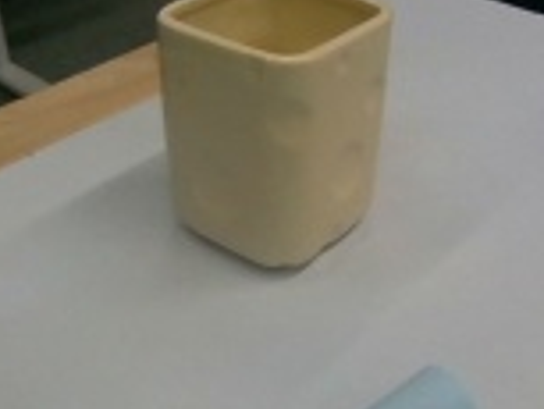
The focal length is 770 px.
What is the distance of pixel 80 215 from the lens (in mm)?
413

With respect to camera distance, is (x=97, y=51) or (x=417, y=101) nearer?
(x=417, y=101)

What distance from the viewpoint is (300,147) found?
0.33 metres

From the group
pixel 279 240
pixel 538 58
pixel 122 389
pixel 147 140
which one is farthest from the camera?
pixel 538 58

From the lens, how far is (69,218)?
411 millimetres

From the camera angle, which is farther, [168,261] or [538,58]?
[538,58]

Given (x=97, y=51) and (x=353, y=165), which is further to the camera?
(x=97, y=51)

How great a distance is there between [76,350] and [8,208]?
4.76 inches

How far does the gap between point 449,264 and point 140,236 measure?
157 mm

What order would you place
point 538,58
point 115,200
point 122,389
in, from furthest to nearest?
1. point 538,58
2. point 115,200
3. point 122,389

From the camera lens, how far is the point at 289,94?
31.4cm

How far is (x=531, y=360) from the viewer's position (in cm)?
32.8

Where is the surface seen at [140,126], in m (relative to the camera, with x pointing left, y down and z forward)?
(0.082, -0.048, 0.491)

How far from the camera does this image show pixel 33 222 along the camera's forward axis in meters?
0.41

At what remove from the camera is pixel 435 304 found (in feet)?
1.17

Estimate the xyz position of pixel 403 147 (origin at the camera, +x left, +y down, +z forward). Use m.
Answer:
(-0.080, -0.034, 0.474)

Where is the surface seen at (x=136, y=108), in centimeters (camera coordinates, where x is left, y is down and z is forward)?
(8.8, -6.1, 51.1)

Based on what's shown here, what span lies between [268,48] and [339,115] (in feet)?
0.25

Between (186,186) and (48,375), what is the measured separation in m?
0.11

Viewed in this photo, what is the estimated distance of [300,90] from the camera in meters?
0.31

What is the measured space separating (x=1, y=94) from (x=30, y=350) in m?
1.71

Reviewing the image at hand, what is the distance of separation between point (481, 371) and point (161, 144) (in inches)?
9.50

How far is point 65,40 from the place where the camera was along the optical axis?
2139mm
